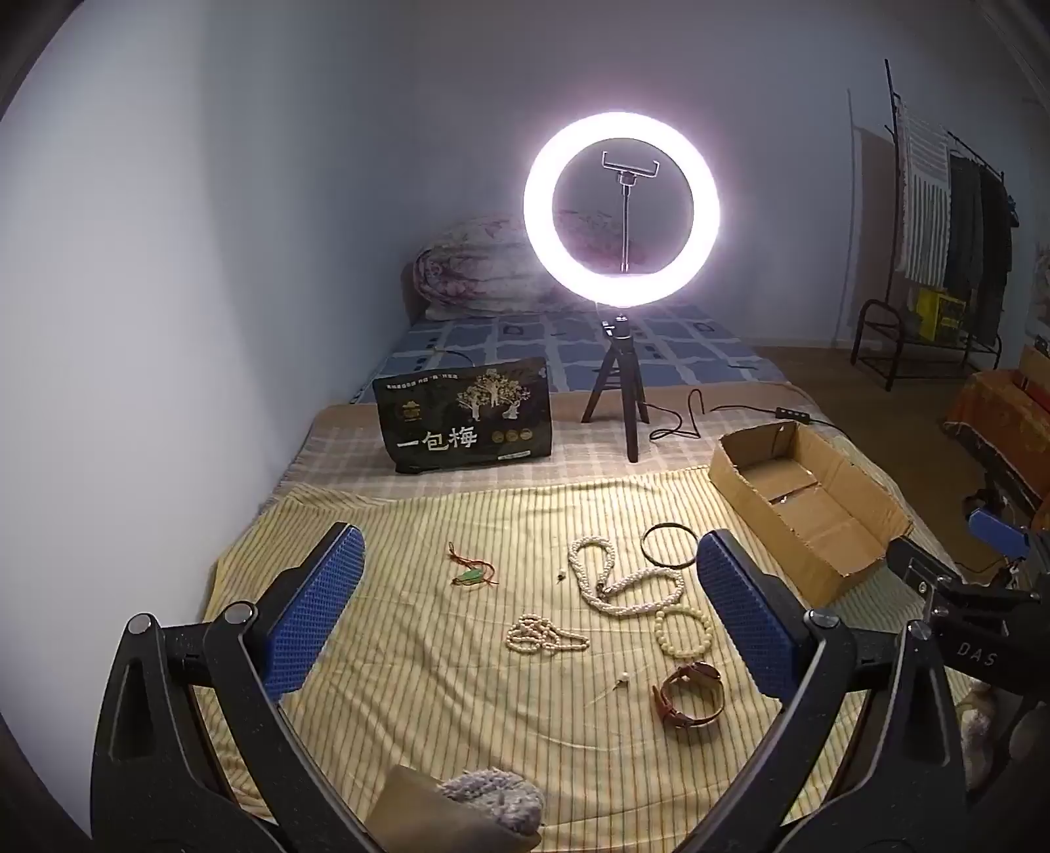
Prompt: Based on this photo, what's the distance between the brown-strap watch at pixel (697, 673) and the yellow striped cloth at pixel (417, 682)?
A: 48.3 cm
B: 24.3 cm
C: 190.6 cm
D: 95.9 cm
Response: B

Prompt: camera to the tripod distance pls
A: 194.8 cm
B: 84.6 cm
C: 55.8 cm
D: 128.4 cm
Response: C

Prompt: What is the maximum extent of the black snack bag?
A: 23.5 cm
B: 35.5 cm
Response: A

